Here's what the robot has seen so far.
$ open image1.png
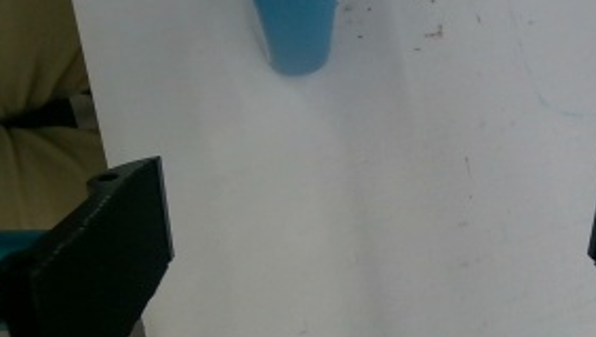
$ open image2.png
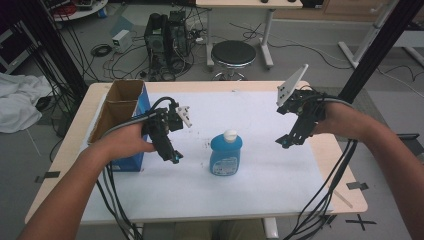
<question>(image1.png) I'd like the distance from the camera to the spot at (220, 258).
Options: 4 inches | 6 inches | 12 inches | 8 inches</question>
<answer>12 inches</answer>
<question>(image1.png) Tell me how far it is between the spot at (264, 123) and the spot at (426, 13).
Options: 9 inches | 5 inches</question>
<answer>5 inches</answer>
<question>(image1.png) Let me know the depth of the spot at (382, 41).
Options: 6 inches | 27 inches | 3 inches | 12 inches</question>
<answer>12 inches</answer>
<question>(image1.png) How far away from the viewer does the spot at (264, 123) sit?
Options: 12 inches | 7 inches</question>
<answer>12 inches</answer>
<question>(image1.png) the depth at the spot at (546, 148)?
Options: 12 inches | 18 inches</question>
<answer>12 inches</answer>
